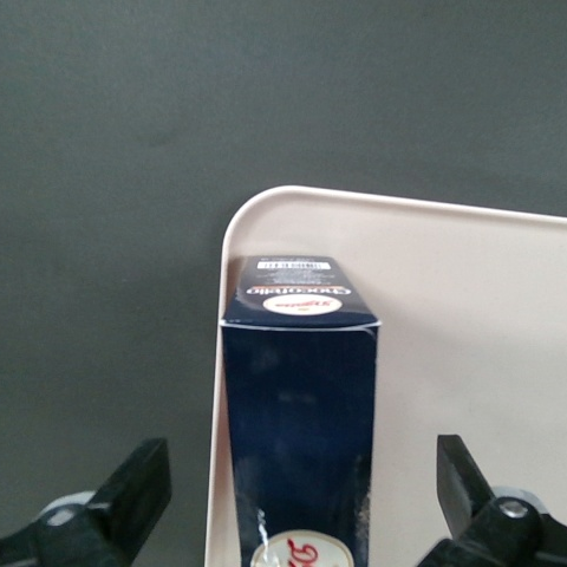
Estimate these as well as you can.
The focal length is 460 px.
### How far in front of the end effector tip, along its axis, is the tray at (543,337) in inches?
About 4.1 in.

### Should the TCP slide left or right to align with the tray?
The tray? right.

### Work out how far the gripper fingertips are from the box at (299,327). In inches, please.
Around 2.3 in, I'd say.

